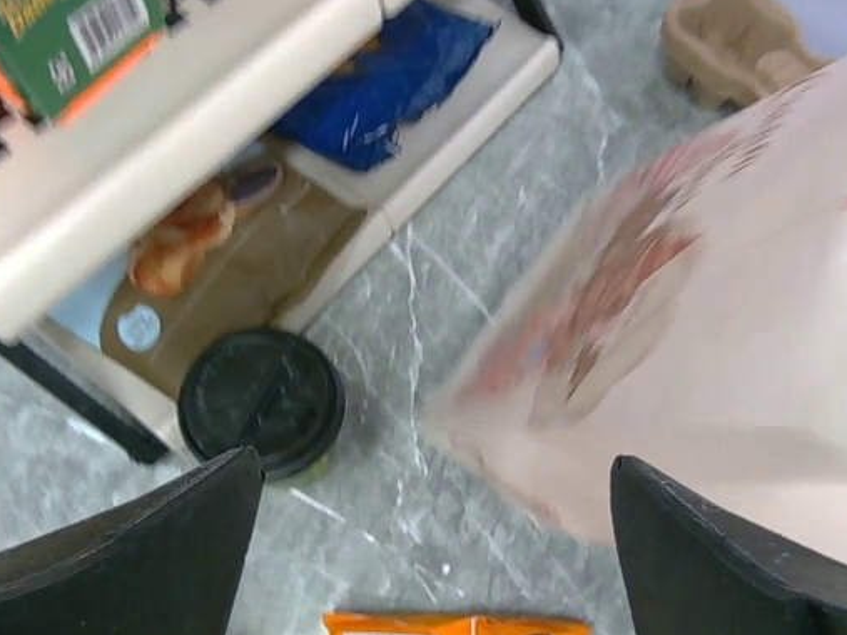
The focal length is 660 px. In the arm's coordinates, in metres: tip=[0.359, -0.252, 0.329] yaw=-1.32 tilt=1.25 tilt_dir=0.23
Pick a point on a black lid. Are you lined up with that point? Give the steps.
Black lid: at (263, 390)
Where the gripper would land, going straight down: (421, 581)
Error right in the picture ≈ -0.091 m
Error up in the picture ≈ 0.089 m
Picture right, in the arm's axes = (cos(yaw), sin(yaw)) = (cos(-1.32), sin(-1.32)) = (0.248, -0.969)
Picture up, in the arm's axes = (-sin(yaw), cos(yaw)) = (0.969, 0.248)
Move = error right × picture right + error up × picture up = -0.091 × (0.248, -0.969) + 0.089 × (0.969, 0.248) = (0.064, 0.110) m
Target = tip + move = (0.359, -0.252) + (0.064, 0.110) = (0.423, -0.142) m
Length of the move = √(0.064² + 0.110²) = 0.127 m
Lined up (within 0.02 m)? 0.127 ≥ 0.02, so no
